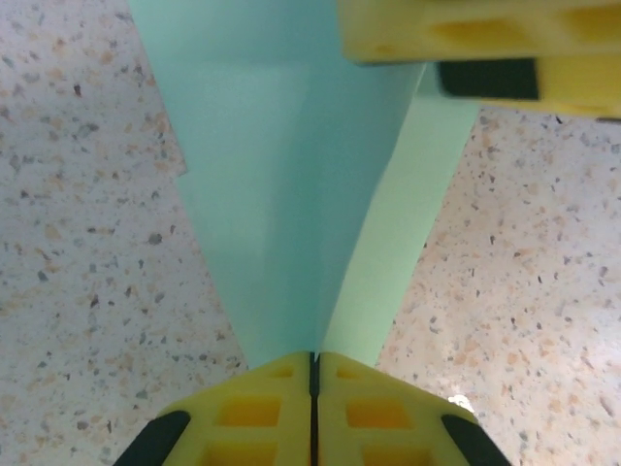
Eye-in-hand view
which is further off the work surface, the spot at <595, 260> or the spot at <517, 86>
the spot at <517, 86>
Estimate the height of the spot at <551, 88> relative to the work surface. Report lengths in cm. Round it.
4 cm
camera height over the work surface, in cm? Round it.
11 cm
